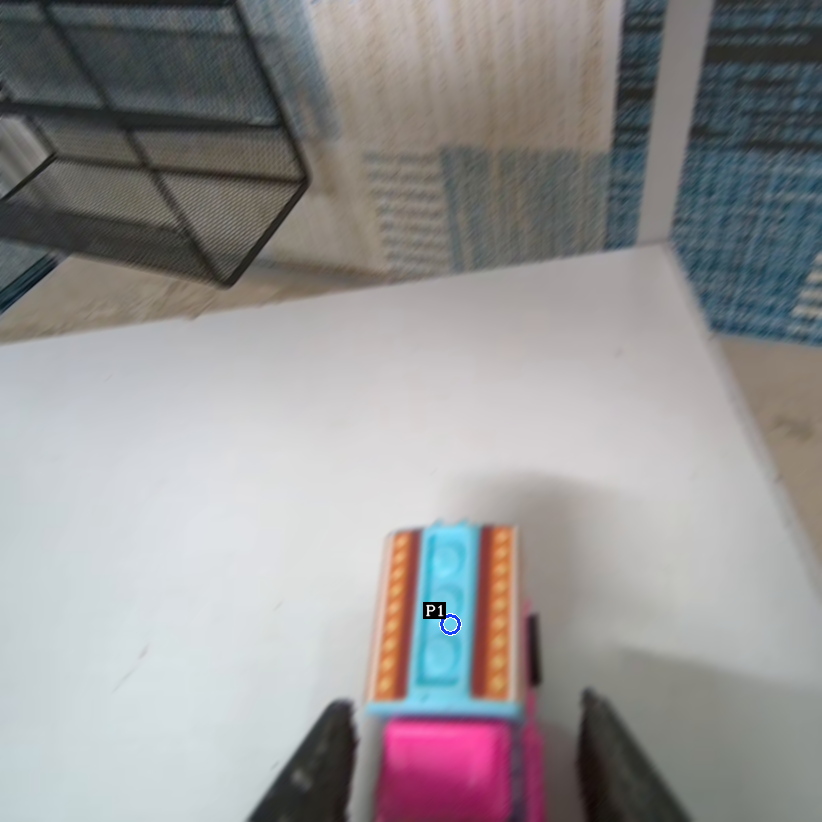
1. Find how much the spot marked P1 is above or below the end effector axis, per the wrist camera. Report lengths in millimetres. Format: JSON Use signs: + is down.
{"down_mm": -25}
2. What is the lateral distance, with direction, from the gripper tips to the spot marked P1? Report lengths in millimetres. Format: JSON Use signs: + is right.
{"right_mm": -2}
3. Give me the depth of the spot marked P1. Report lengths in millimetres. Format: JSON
{"estimate_mm": 83}
